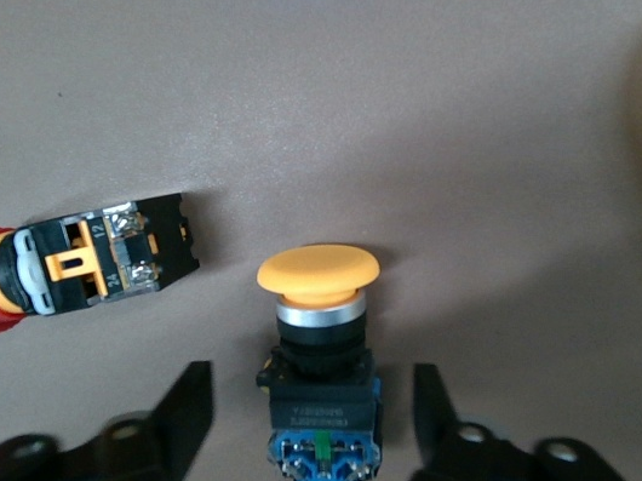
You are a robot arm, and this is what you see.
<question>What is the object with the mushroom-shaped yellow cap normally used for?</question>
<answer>Pressing to switch an electrical circuit</answer>
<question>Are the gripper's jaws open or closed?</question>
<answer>The gripper's jaws are open.</answer>
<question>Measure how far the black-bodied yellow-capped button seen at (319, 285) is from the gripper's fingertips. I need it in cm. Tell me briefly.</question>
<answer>Close to 4.3 centimetres.</answer>
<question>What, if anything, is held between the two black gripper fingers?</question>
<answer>The gripper isn't gripping anything; its fingers are open on either side of a push button.</answer>
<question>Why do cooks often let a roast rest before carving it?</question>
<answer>Resting helps the meat hold on to its juices when it is cut.</answer>
